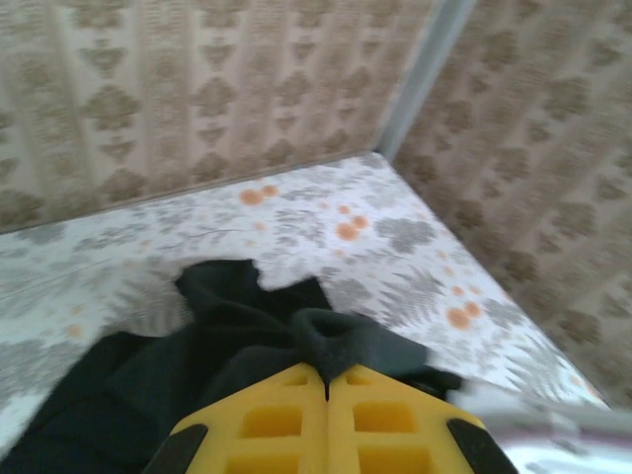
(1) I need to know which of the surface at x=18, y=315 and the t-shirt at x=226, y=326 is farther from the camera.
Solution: the surface at x=18, y=315
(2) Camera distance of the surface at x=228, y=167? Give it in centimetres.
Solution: 69.4 centimetres
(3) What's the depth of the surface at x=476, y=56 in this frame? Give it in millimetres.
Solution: 684 millimetres
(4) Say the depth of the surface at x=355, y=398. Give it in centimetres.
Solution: 7.2 centimetres
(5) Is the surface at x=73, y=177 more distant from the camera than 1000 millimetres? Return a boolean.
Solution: false
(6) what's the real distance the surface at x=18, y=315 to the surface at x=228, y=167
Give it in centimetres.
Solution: 37.9 centimetres
